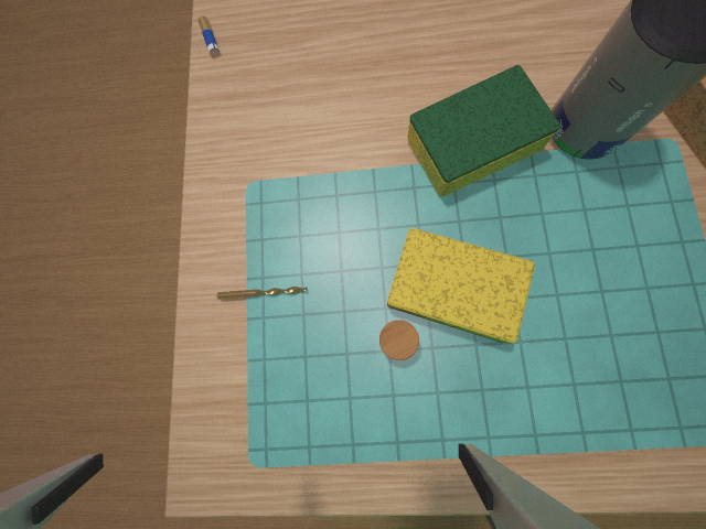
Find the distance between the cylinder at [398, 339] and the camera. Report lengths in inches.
~11.0 in
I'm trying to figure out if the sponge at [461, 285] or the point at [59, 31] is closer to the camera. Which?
the sponge at [461, 285]
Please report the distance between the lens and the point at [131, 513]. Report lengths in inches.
~38.1 in
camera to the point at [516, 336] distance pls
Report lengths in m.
~0.272 m
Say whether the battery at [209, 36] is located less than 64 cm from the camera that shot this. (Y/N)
Y
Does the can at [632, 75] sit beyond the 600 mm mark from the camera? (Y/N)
N
